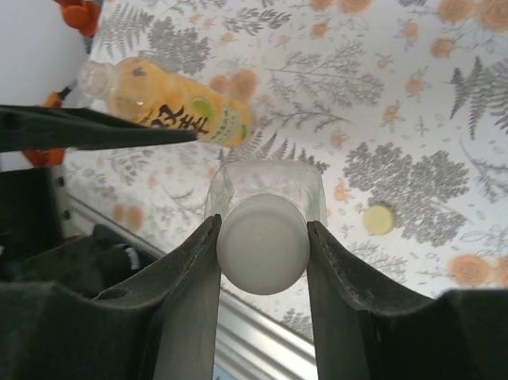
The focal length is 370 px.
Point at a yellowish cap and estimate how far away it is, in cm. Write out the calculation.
Pixel: (379, 220)
Endpoints: (363, 219), (396, 219)
Apparent size = 396 - 363 = 33 px
Physical size ≈ 3.3 cm
Depth = focal length * physical size / apparent size = 370 * 3.3 / 33 = 37.0 cm
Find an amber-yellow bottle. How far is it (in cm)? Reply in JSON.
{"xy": [168, 109], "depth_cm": 34.7}
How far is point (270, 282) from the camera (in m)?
0.125
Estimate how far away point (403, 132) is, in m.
0.371
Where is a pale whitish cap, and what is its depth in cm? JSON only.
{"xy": [262, 245], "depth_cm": 12.5}
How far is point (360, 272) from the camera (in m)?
0.090
